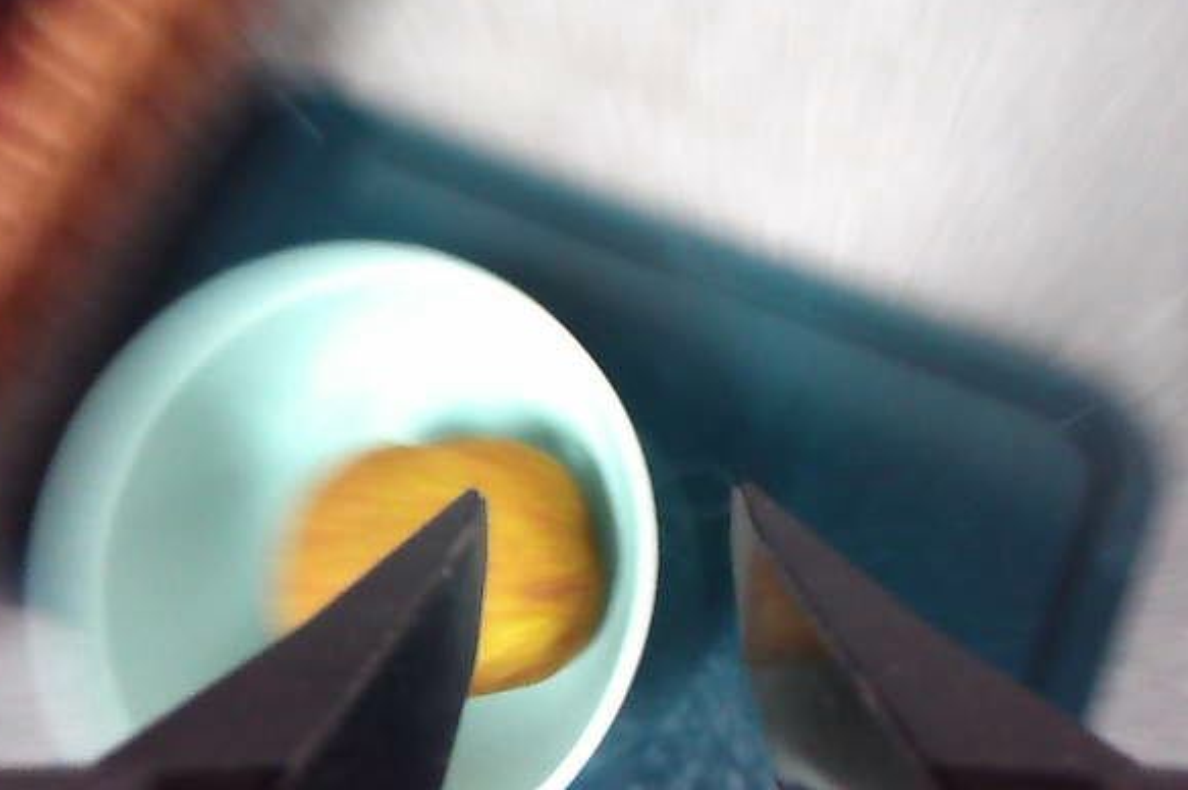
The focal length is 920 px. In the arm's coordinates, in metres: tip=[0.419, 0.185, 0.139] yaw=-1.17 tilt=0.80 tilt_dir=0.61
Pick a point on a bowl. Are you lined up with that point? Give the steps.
Bowl: at (184, 404)
Spot straight below the gripper: (661, 565)
Error right in the image: about -0.102 m
Error up in the image: about 0.033 m
Image right, in the arm's axes = (cos(yaw), sin(yaw)) = (cos(-1.17), sin(-1.17)) = (0.390, -0.921)
Image up, in the arm's axes = (-sin(yaw), cos(yaw)) = (0.921, 0.390)
Move = error right * image right + error up * image up = -0.102 * (0.390, -0.921) + 0.033 * (0.921, 0.390) = (-0.009, 0.107) m
Goal = tip + move = (0.419, 0.185) + (-0.009, 0.107) = (0.410, 0.292) m
Distance to move = sqrt((-0.009)^2 + 0.107^2) = 0.107 m
Lined up (within 0.02 m)? 0.107 >= 0.02, so no
